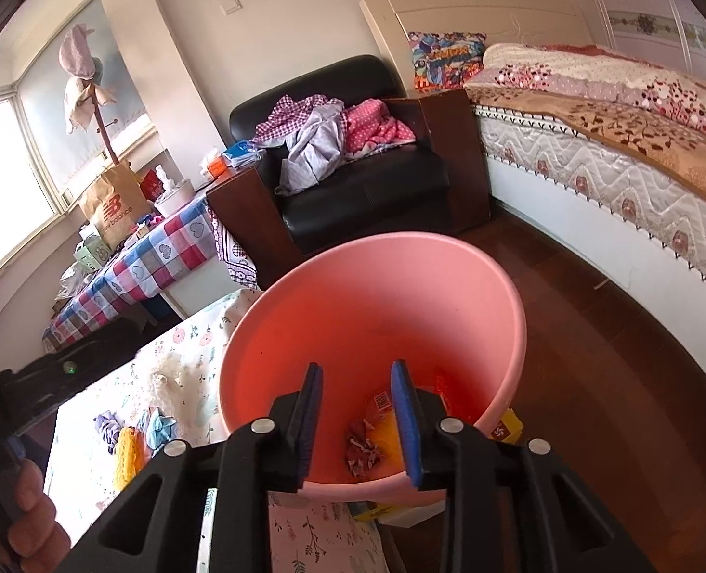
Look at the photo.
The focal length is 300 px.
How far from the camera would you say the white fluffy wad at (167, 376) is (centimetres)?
About 25.7 cm.
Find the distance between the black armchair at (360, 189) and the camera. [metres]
About 0.913 m.
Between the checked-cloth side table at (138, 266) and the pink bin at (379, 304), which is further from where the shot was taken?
The checked-cloth side table.
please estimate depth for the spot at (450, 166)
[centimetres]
About 92.0 cm.
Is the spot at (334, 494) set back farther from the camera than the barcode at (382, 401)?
No.
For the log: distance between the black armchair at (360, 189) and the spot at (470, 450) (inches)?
About 36.1 in.
